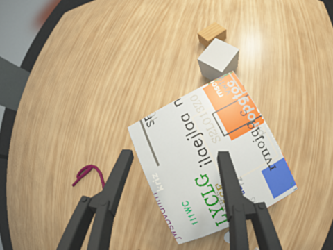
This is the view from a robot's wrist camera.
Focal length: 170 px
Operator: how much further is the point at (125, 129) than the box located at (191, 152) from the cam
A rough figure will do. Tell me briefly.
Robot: Approximately 11 centimetres.
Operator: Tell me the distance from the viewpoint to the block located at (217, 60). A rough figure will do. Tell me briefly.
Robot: About 21 centimetres.
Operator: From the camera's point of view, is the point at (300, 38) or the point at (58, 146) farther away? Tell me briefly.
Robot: The more distant is the point at (58, 146).
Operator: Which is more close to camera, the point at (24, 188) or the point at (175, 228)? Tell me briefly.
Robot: Closer: the point at (175, 228)
